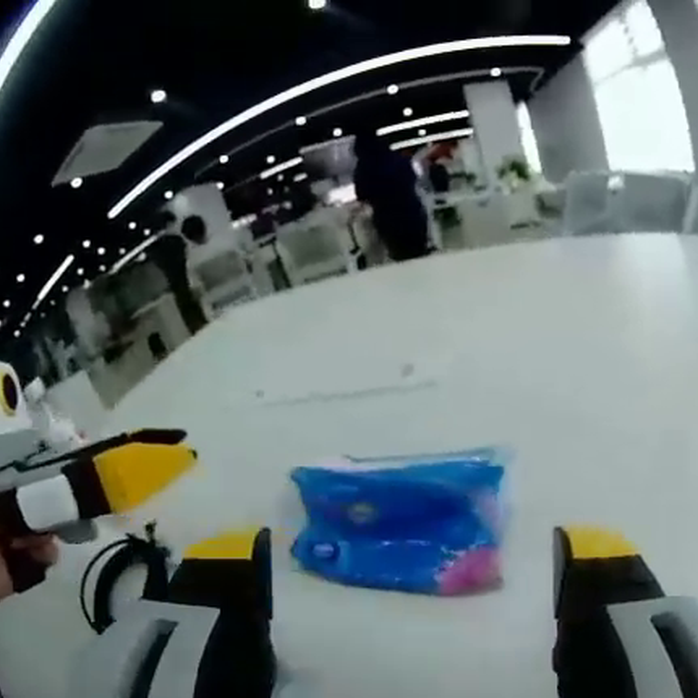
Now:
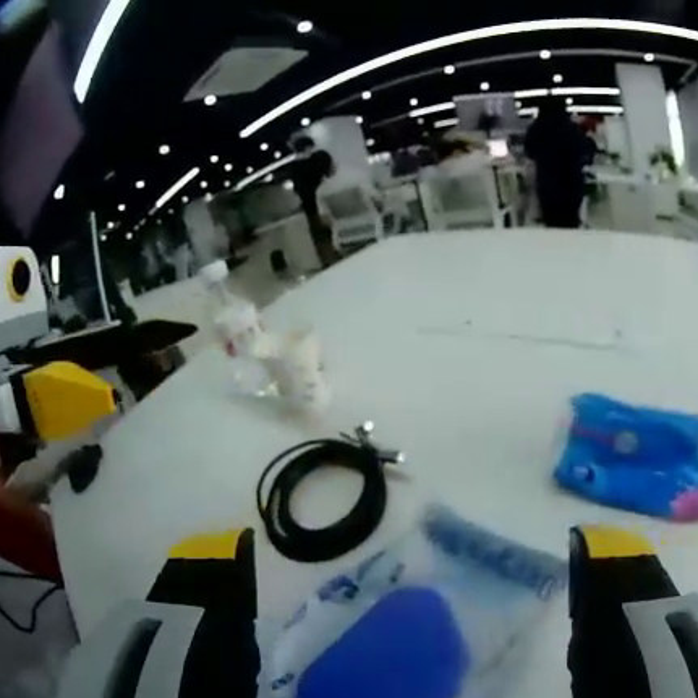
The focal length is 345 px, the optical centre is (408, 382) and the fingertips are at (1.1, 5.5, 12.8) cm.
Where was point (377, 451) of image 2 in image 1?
[160, 546]
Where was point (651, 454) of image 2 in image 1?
[405, 518]
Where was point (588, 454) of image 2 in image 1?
[331, 529]
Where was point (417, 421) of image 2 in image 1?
[197, 512]
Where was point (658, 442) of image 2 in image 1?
[410, 504]
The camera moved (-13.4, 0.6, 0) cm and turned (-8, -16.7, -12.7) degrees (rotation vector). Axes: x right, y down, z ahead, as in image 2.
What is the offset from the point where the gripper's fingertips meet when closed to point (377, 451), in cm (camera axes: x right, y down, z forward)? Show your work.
Same point in image 1: (160, 546)
Lens distortion: too large to triangulate
Estimated depth ≈ 26.9 cm
Right of the camera = (x - centre x) · depth / focal length = (377 - 408) · 26.9 / 345 = -2.4 cm
Down from the camera = (y - centre y) · depth / focal length = (451 - 382) · 26.9 / 345 = 5.4 cm
From the fingertips = (right, down, depth) - fingertips = (-2.4, 5.4, 26.9) - (1.1, 5.5, 12.8) = (-3.5, -0.1, 14.1) cm
Between the fingers? no
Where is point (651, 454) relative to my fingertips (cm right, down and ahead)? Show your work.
Same point in image 1: (405, 518)
Lens distortion: too large to triangulate
Estimated depth ≈ 19.5 cm
Right of the camera ≈ 17.1 cm
Down from the camera ≈ 5.0 cm
From the fingertips = (right, down, depth) - fingertips = (17.1, 5.0, 19.5) - (1.1, 5.5, 12.8) = (16.0, -0.5, 6.7) cm
Between the fingers? no
